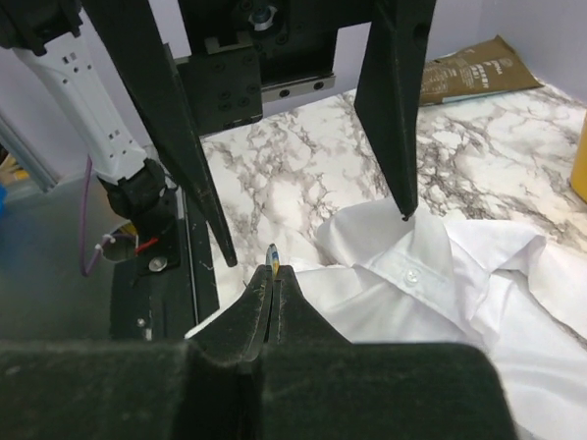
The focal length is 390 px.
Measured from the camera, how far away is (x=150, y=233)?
64.5cm

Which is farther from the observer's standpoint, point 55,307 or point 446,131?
point 446,131

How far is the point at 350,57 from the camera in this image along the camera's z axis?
850 millimetres

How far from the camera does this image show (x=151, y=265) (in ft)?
2.006

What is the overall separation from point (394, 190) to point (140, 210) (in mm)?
505

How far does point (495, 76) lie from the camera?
74.5 cm

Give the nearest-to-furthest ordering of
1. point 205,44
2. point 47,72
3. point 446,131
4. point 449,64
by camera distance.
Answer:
point 205,44 → point 47,72 → point 446,131 → point 449,64

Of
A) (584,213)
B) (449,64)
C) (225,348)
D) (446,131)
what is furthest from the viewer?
(449,64)

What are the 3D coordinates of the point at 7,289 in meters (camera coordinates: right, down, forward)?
(-0.487, 0.118, 0.647)

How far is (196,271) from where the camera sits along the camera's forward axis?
596 millimetres

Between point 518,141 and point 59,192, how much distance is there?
2.972 feet

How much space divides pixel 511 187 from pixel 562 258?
0.491 ft

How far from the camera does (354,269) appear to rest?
0.370 metres

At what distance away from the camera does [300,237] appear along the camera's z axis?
59.9 centimetres

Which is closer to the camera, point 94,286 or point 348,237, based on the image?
point 348,237

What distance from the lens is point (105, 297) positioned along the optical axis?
1.945 feet

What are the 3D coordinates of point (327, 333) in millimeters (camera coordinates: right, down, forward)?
(7, 24, 81)

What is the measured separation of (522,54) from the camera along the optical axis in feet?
2.625

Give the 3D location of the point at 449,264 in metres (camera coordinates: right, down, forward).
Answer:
(0.130, 0.037, 0.321)

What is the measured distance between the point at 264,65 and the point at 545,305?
427 mm

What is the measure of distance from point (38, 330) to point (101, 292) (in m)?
0.102

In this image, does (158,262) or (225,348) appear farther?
(158,262)

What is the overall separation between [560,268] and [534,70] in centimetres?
51.8
